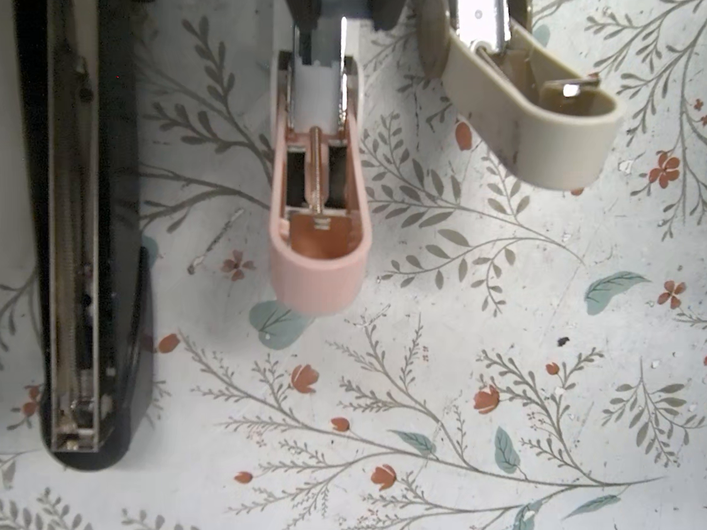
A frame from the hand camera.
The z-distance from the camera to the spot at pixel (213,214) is 14.7 cm.
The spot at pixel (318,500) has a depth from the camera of 18.2 cm.
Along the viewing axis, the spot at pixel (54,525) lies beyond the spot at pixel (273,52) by 3.6 cm.
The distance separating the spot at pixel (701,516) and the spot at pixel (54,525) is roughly 29.3 cm.
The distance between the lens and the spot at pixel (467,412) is 18.2 cm.
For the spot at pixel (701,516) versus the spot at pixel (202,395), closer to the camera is the spot at pixel (202,395).
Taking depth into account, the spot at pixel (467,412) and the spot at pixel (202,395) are 10.8 cm apart.
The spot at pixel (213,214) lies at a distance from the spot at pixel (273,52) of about 5.4 cm.
